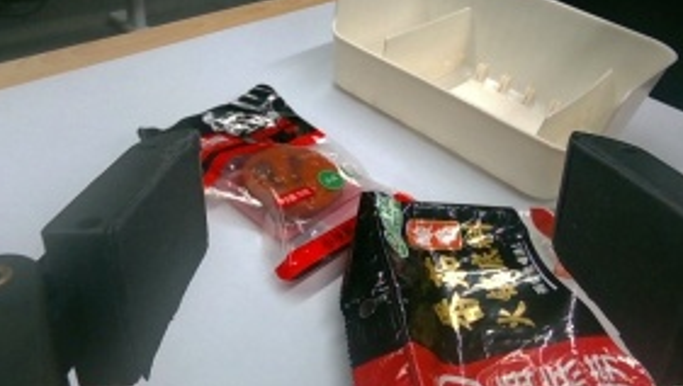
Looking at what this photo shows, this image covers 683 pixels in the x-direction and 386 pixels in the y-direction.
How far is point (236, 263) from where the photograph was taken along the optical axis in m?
0.29

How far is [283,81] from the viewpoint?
17.84 inches

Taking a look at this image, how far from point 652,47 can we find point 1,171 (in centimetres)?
45.5

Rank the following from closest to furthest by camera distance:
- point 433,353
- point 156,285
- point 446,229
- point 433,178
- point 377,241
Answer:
point 156,285, point 433,353, point 377,241, point 446,229, point 433,178

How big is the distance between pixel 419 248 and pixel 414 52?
0.675 feet

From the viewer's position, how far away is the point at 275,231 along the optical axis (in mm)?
302

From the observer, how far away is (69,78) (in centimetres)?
41.1

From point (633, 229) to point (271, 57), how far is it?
1.424 ft

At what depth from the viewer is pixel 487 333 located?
10.00 inches

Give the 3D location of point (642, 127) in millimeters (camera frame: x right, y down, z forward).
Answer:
(276, -60, 476)

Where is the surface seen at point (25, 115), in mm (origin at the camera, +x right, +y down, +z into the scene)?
(-220, -54, 368)

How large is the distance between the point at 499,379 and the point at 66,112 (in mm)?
333

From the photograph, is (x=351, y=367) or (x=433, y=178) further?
(x=433, y=178)

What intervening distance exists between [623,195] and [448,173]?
29.8 cm

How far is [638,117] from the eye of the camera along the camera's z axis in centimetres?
48.9

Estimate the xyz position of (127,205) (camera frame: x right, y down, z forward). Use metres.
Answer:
(-0.031, 0.002, 0.076)

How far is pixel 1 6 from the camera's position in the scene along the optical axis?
1.92m

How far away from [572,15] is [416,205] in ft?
0.77

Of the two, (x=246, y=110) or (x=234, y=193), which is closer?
(x=234, y=193)

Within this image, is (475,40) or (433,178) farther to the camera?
(475,40)

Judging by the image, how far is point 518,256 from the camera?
0.960ft

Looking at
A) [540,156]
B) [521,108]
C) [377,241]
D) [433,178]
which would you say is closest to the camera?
[377,241]

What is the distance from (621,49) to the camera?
40.3cm
